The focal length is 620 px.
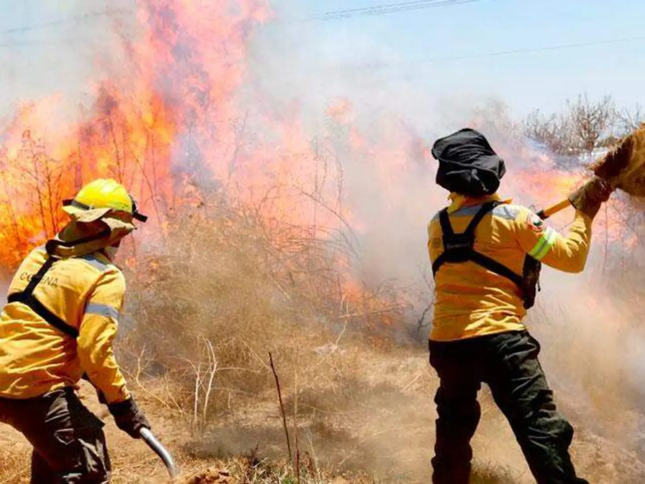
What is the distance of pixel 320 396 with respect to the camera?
5336mm

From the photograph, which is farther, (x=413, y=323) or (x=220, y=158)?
(x=220, y=158)

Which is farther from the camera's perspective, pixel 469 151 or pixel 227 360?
pixel 227 360

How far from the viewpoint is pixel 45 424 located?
2.73 meters

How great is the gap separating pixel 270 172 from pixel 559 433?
728 centimetres

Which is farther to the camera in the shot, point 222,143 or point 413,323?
point 222,143

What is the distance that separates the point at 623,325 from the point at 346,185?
13.4 feet

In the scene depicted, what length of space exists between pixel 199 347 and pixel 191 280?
0.78m

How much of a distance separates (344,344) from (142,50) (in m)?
6.69

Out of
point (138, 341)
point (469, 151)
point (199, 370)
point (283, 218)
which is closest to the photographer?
point (469, 151)

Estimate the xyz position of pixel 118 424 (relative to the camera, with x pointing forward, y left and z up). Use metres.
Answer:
(2.82, 0.92, -0.83)

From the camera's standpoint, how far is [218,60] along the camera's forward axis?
10381 mm

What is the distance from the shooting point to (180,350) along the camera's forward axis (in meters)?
5.96

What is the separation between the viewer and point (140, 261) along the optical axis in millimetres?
6979

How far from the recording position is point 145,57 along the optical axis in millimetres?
10485

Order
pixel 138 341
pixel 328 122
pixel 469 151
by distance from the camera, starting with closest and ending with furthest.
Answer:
pixel 469 151
pixel 138 341
pixel 328 122

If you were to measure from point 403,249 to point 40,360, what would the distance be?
5.77 metres

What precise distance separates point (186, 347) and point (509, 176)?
4.68 metres

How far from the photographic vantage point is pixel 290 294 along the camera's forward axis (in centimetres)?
666

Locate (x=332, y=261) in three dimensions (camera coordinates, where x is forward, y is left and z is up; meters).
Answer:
(7.42, -0.12, -0.23)

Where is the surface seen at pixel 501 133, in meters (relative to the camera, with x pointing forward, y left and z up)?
(8.93, -2.55, 1.55)

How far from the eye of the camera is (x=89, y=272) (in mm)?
2747

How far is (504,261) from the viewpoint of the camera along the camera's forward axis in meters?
3.00
